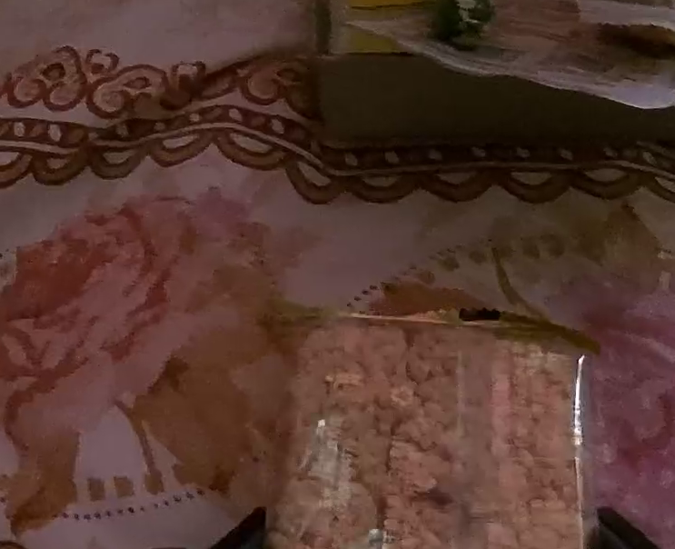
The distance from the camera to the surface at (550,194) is 0.213 m.
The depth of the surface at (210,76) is 0.234 m.
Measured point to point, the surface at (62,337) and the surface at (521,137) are 0.162 m apart.
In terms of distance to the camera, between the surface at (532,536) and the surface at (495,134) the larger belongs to the surface at (495,134).
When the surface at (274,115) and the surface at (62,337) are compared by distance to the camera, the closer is the surface at (62,337).
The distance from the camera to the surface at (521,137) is 0.223 m.
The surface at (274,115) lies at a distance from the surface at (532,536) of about 0.164 m.
